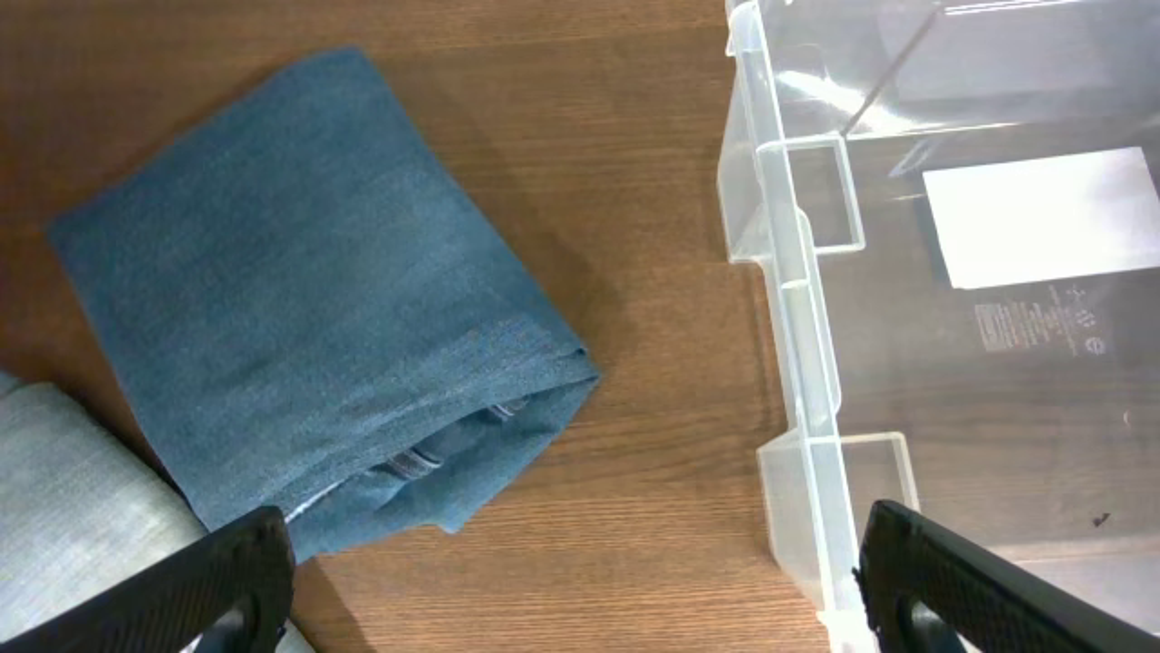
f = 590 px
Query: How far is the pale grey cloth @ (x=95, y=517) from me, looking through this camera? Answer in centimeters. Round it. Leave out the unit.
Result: 28
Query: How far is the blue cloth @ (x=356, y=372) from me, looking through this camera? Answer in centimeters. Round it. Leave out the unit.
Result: 27
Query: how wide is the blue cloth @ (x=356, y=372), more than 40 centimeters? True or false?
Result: false
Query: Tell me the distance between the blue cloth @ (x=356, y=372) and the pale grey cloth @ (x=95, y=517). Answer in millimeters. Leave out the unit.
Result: 151
